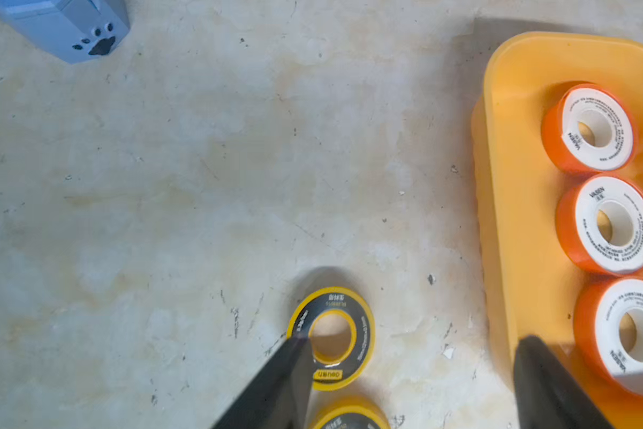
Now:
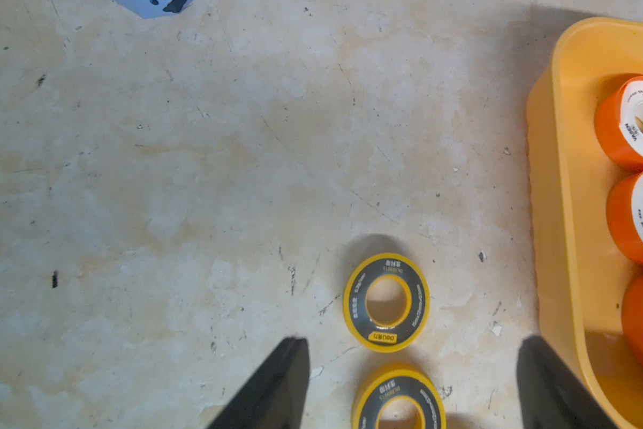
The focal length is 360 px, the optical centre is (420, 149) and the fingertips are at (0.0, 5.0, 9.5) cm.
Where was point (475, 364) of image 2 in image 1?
[427, 390]
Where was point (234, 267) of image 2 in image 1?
[173, 315]
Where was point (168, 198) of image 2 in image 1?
[101, 250]
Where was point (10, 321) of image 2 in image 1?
out of view
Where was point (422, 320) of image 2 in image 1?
[368, 353]
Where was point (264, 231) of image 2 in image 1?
[204, 275]
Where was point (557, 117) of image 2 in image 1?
[490, 135]
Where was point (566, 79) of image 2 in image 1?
[505, 93]
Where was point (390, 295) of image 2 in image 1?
[336, 330]
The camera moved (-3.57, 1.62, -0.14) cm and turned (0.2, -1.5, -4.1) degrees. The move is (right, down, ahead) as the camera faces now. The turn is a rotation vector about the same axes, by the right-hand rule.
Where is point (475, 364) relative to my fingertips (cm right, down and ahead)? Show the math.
In image 1: (427, 390)
Lens distortion: small
With the camera's turn undone = (427, 390) rotated by (-0.2, 1.5, 4.1) degrees = (419, 392)
Disparity in x = 419 - 475 = -56 px
Pixels from centre = 419 - 420 = -1 px
Depth = (focal length * move right - pixels from centre * move ahead) / disparity = (360 * (-3.57) - (-1) * (-0.14)) / (-56) = (-1285.2 - 0.14) / (-56) = -1285.34 / (-56) = 23.0 cm
Right of the camera: about 3.5 cm
Down from the camera: about 12.8 cm
From the fingertips = (right, down, depth) - fingertips = (3.5, 12.8, 23.0) - (0.0, 5.0, 9.5) = (3.5, 7.8, 13.5) cm
Between the fingers? no
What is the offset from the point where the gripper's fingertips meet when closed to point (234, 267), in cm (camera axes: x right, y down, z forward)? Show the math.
In image 1: (173, 315)
Lens distortion: small
With the camera's turn undone = (173, 315) rotated by (-0.2, 1.5, 4.1) degrees = (175, 296)
Disparity in x = 175 - 234 = -59 px
Pixels from centre = 175 - 420 = -245 px
Depth = (focal length * move right - pixels from centre * move ahead) / disparity = (360 * (-3.57) - (-245) * (-0.14)) / (-59) = (-1285.2 - 34.3) / (-59) = -1319.5 / (-59) = 22.4 cm
Right of the camera: about -11.6 cm
Down from the camera: about 6.9 cm
From the fingertips = (right, down, depth) - fingertips = (-11.6, 6.9, 22.4) - (0.0, 5.0, 9.5) = (-11.6, 1.9, 12.9) cm
Between the fingers? no
